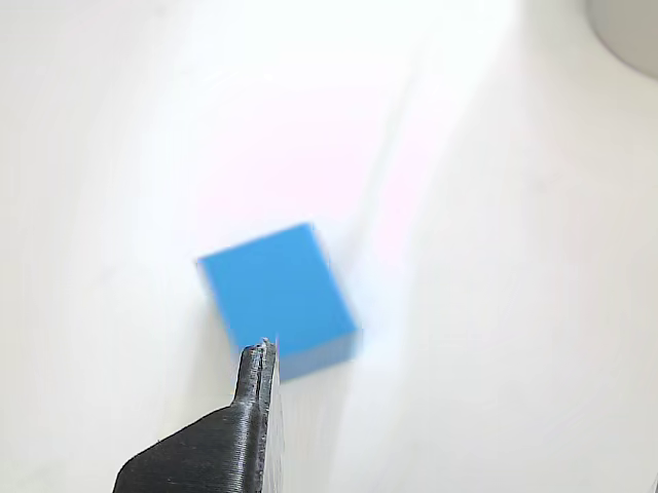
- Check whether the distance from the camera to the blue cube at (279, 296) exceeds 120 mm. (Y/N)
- Y
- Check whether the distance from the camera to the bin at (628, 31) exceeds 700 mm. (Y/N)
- N
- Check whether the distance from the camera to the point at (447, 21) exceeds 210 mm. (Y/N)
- Y
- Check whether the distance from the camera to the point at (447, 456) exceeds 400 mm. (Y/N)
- N
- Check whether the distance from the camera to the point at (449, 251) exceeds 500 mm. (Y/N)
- N
